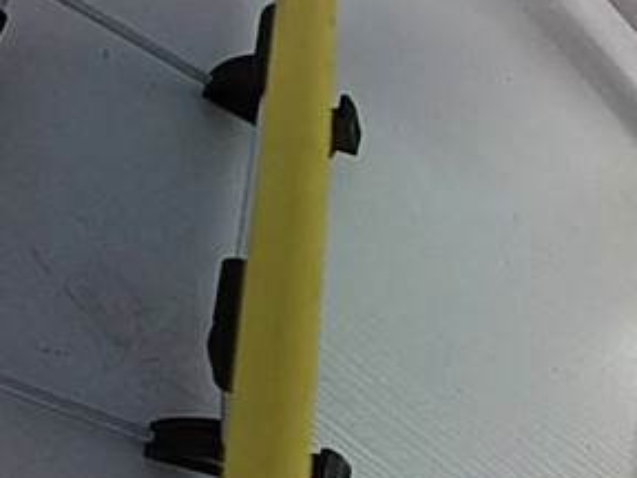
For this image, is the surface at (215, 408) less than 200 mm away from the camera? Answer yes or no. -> No
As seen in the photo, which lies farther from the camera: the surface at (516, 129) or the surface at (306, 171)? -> The surface at (516, 129)
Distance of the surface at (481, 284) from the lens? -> 385 mm
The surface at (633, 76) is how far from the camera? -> 637 mm
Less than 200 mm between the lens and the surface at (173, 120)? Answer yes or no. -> No
